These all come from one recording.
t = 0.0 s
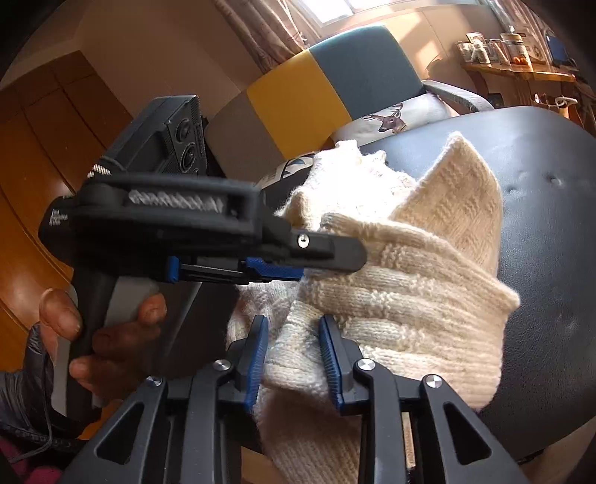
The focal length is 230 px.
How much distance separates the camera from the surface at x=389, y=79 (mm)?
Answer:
652
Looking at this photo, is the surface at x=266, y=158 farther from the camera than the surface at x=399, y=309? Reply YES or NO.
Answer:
YES
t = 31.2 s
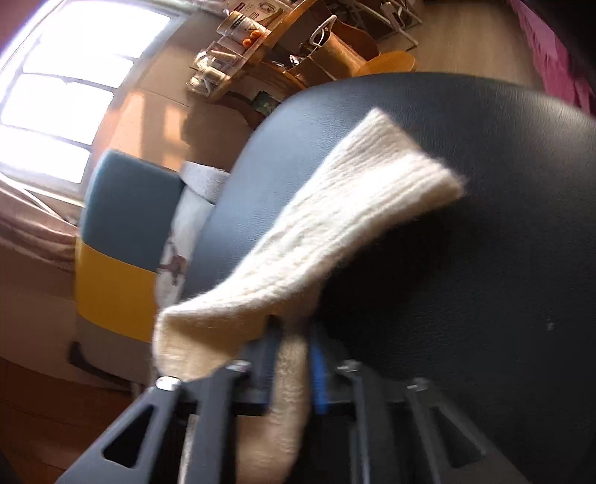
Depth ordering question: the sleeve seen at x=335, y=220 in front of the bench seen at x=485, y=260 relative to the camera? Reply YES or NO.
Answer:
NO
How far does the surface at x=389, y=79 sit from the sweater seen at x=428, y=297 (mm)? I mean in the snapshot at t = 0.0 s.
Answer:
973
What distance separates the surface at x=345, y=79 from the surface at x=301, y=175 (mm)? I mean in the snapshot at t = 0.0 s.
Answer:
606
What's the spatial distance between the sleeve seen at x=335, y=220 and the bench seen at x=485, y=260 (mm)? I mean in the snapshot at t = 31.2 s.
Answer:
69
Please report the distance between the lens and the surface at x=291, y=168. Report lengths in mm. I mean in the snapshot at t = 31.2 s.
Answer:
184
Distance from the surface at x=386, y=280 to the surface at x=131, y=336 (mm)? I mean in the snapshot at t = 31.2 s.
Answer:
1141
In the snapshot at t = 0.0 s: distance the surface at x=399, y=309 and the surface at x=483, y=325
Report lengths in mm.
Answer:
70
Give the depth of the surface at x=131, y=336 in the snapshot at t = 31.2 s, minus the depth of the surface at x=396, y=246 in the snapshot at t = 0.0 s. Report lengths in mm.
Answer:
715
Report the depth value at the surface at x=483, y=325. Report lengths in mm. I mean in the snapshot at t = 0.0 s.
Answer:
108
